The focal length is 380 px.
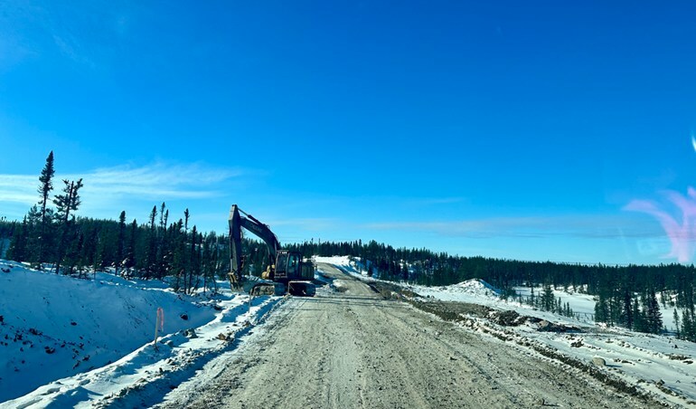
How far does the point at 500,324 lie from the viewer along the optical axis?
2459cm

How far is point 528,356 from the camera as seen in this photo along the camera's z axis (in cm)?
1426

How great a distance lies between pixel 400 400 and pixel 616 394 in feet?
19.3

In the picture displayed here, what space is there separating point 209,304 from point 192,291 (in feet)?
106

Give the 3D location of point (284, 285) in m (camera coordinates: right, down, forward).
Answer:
(-7.08, 8.98, 41.72)

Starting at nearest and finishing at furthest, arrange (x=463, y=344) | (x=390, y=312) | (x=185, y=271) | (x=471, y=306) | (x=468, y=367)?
(x=468, y=367)
(x=463, y=344)
(x=390, y=312)
(x=471, y=306)
(x=185, y=271)

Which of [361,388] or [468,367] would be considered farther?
[468,367]

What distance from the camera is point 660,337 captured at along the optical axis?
75.4 ft

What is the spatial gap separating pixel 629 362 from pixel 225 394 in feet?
44.7

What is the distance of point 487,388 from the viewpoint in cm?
977

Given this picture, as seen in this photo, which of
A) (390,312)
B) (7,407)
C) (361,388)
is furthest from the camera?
(390,312)

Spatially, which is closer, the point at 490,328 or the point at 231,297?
the point at 490,328

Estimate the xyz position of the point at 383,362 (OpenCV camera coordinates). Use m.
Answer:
(1.17, 5.17, 12.32)

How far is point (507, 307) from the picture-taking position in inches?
1590

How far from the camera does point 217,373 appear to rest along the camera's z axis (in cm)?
1041

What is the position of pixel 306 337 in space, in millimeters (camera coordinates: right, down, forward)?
(-1847, 5947, 16875)

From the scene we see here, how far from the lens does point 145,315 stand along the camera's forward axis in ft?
76.5

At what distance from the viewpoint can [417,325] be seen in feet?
73.5

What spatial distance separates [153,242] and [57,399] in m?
73.6

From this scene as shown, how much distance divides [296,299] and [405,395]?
1215 inches

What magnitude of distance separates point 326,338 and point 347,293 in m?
39.9

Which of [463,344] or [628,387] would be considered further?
[463,344]

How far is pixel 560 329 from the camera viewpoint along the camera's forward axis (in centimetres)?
2397
